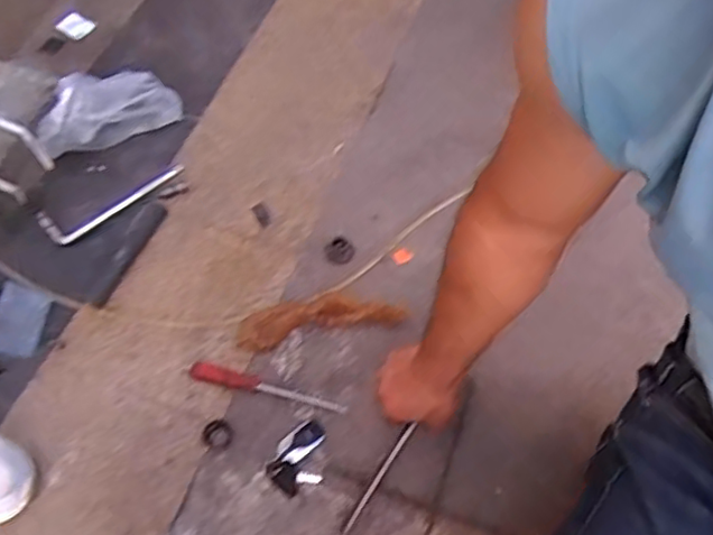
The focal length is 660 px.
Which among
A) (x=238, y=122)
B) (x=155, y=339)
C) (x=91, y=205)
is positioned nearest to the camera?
(x=155, y=339)

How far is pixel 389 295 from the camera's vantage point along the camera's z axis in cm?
97.2

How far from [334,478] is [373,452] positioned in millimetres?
60

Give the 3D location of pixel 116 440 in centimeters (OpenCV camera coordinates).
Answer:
(-32.9, 23.7, 88.3)

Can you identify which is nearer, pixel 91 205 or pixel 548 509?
pixel 548 509

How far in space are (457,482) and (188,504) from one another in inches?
13.47

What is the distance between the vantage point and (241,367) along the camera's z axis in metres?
0.933

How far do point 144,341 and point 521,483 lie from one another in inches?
21.63

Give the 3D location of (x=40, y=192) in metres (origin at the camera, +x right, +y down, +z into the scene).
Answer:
(-0.545, -0.130, 1.098)

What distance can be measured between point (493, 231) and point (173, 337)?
577 millimetres

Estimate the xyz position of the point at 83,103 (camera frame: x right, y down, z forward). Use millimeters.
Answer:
(-437, -263, 1024)

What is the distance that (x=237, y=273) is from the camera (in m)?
1.024

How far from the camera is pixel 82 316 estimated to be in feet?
3.178

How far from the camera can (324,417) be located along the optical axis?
893mm

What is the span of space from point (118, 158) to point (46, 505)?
23.50 inches

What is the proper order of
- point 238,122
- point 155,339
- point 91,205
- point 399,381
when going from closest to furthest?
point 399,381
point 155,339
point 91,205
point 238,122

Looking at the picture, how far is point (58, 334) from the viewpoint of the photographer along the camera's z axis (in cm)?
97.4

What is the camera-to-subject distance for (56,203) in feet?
3.554

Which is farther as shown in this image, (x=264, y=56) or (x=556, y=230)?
(x=264, y=56)

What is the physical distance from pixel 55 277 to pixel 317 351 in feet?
1.475

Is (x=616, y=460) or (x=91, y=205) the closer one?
(x=616, y=460)

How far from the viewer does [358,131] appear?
118.6 cm

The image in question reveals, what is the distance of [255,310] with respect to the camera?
994mm
